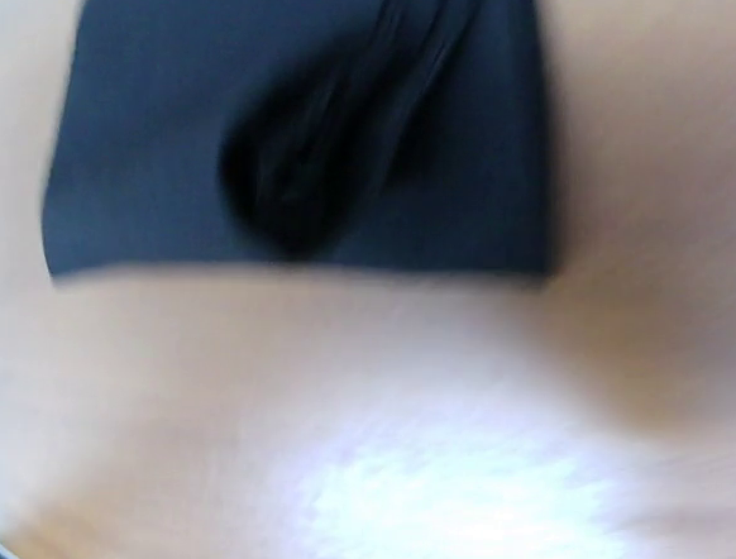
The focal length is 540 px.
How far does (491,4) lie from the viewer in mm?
154

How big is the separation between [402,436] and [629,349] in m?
0.081

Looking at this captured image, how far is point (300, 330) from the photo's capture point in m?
0.192

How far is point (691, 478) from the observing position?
0.437ft

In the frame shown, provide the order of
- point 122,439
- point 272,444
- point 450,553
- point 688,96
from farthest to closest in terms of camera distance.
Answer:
1. point 122,439
2. point 272,444
3. point 450,553
4. point 688,96

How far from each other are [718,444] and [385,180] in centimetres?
13.8

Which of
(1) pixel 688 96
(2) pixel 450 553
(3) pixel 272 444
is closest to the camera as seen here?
(1) pixel 688 96

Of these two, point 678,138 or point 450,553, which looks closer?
point 678,138

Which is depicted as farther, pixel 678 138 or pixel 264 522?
pixel 264 522

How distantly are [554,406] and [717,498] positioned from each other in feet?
0.220

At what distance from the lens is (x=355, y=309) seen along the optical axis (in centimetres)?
18.2

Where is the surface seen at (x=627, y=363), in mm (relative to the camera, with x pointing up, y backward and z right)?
(-24, -144, 78)

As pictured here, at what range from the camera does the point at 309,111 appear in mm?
176

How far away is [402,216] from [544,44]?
0.075 meters

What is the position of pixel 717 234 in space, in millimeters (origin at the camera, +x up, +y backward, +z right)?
(15, -130, 104)

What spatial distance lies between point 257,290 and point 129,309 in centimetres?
7.7

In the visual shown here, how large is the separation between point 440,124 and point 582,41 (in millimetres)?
56

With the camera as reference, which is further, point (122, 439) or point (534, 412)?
point (122, 439)

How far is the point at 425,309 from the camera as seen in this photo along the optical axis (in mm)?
171

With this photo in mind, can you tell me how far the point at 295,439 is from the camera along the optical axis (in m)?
0.195

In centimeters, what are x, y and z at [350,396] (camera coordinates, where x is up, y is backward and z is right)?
(-4.1, -18.4, -0.6)

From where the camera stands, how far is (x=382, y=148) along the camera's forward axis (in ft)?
0.553

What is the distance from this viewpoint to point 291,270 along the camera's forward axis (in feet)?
0.633
